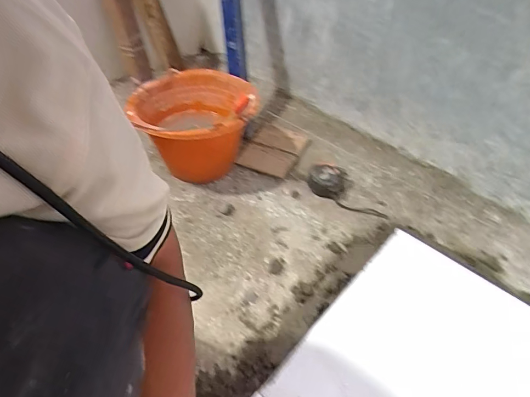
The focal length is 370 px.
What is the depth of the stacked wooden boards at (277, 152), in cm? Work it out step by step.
Edges: (235, 162), (309, 140)
Physical size ≈ 18.8 cm
Apparent size = √((309 − 235)² + (162 − 140)²) = 77 px
Depth = focal length × physical size ÷ apparent size = 370 × 18.8 ÷ 77 = 90.3 cm
